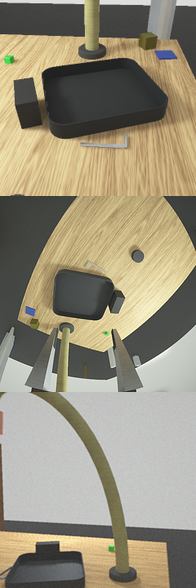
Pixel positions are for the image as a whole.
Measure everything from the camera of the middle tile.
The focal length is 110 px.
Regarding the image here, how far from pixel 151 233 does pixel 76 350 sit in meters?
2.647

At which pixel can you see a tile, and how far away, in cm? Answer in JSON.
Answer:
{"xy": [29, 311], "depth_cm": 50.6}

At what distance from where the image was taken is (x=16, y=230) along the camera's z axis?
34.81 inches

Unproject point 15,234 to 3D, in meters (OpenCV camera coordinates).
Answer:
(-0.980, -0.738, 0.910)

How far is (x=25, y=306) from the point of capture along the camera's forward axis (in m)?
0.491

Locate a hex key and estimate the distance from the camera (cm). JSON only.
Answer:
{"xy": [94, 265], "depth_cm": 42.3}

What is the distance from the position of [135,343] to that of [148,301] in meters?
2.403

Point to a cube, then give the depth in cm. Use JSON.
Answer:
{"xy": [34, 323], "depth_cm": 51.6}

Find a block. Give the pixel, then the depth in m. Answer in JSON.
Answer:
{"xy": [116, 302], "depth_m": 0.467}

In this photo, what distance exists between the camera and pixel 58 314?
0.505 metres

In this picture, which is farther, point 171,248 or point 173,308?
point 173,308

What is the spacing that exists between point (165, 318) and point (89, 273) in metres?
2.411

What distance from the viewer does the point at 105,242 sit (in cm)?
38.3

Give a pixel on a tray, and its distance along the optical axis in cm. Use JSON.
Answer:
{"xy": [81, 295], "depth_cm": 49.4}

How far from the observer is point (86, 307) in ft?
1.761

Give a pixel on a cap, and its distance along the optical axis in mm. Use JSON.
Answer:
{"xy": [137, 256], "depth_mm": 410}

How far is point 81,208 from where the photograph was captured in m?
0.300

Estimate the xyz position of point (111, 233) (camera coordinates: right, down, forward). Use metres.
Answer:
(0.055, -0.228, 0.366)

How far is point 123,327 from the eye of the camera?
0.673m

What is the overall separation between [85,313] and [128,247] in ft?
1.252

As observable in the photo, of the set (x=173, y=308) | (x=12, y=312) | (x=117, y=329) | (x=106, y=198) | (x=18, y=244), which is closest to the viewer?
(x=106, y=198)

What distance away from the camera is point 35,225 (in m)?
0.920

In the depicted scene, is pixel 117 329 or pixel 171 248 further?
pixel 117 329
